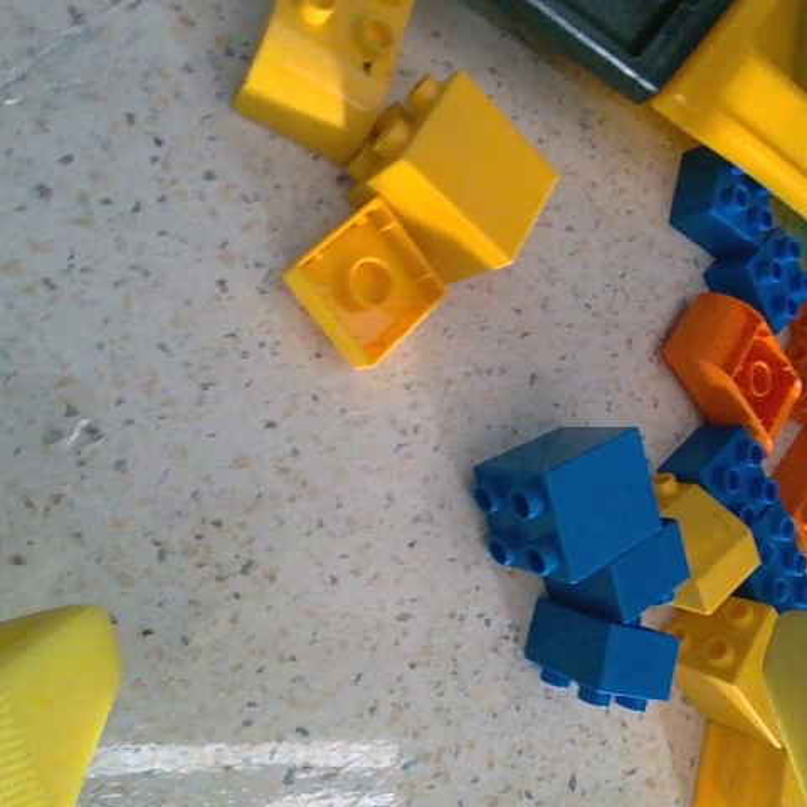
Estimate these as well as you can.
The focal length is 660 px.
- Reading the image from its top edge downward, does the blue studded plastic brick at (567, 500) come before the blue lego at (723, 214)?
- no
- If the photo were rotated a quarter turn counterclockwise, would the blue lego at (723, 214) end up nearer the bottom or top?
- top
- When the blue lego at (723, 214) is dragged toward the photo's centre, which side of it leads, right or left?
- left
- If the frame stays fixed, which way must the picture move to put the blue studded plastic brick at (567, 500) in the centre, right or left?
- left
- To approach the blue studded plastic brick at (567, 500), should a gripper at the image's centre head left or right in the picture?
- right
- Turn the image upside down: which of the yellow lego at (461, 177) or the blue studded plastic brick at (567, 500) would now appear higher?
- the blue studded plastic brick
